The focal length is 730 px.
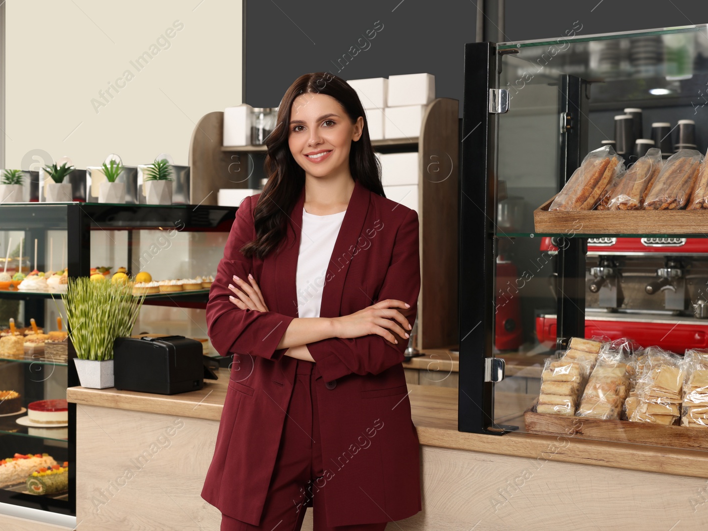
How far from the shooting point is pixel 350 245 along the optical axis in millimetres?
1722

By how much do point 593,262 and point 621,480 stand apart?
0.81 metres

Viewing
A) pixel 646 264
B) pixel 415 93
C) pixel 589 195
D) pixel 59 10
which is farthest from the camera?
pixel 59 10

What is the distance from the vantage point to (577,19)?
3818 millimetres

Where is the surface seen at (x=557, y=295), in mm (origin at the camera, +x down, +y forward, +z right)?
(80, 1995, 550)

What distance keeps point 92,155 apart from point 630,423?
4.51m

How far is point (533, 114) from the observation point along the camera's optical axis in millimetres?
1844

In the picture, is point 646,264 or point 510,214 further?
point 646,264

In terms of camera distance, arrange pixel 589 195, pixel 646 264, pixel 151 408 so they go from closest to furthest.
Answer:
1. pixel 589 195
2. pixel 151 408
3. pixel 646 264

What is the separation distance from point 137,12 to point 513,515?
4.51 metres

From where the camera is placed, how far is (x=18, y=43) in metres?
5.47

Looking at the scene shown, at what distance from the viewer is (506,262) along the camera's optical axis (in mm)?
1799

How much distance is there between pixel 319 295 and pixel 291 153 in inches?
14.8

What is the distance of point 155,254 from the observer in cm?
313

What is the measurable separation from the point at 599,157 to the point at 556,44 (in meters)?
0.29

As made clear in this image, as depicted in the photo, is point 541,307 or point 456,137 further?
point 456,137

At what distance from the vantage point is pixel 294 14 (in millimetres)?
4578

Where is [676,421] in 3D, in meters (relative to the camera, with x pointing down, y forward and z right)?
(0.34, 1.64, 0.71)

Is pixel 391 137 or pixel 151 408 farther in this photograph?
pixel 391 137

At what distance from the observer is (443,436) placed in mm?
1814

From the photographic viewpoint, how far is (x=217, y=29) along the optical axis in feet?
15.9

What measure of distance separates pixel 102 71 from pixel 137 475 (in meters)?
3.78

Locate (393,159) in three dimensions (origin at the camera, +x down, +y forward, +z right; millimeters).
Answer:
(-564, 3899, 210)
